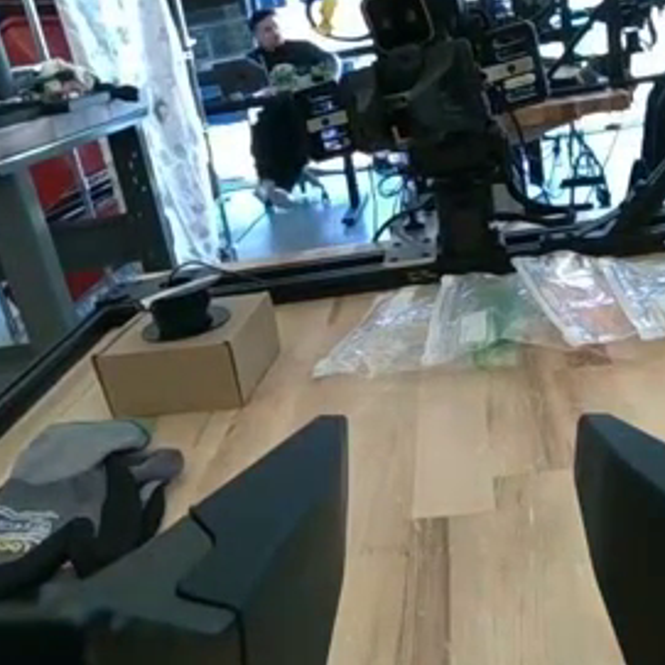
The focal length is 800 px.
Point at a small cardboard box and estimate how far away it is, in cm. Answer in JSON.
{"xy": [199, 374], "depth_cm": 56.9}
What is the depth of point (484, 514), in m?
0.377
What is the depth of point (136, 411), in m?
0.586
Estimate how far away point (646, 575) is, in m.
0.083
